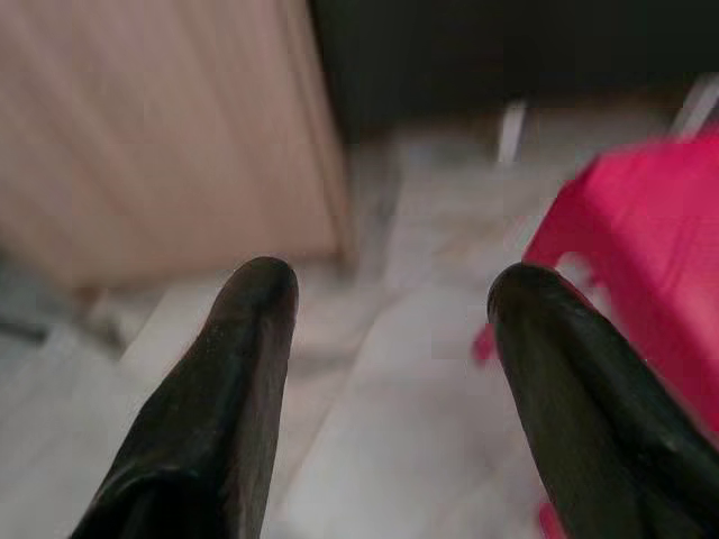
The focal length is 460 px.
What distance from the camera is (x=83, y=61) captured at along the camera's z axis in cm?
53.0

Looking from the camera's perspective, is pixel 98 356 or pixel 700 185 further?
pixel 98 356

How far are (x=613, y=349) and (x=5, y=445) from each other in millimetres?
1055

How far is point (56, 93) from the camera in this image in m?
0.561

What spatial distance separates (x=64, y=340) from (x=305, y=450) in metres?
0.551

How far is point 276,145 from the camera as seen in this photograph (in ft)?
2.147

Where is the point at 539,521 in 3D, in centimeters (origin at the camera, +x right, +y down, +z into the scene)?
(25.1, 36.4, 65.1)

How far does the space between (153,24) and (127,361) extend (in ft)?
2.028

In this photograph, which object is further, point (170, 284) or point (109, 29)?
point (170, 284)

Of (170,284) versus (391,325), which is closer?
(391,325)

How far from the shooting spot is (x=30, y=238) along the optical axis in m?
0.783

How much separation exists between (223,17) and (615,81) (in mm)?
700

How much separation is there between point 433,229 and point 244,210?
0.405 m

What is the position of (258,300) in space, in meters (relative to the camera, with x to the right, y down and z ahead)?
(-0.019, 0.006, 0.083)

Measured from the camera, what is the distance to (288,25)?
521 mm

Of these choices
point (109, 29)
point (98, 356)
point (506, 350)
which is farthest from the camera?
point (98, 356)

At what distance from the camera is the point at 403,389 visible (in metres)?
0.792

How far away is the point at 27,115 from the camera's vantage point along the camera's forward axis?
580 millimetres

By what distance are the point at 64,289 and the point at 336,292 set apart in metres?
0.525

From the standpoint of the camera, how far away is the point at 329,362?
32.73 inches

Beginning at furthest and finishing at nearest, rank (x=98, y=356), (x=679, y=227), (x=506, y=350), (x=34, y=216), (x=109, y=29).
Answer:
(x=98, y=356), (x=34, y=216), (x=109, y=29), (x=679, y=227), (x=506, y=350)

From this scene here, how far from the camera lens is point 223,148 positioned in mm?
649

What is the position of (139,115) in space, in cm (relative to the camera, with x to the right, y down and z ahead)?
(-29.2, -19.8, 59.4)
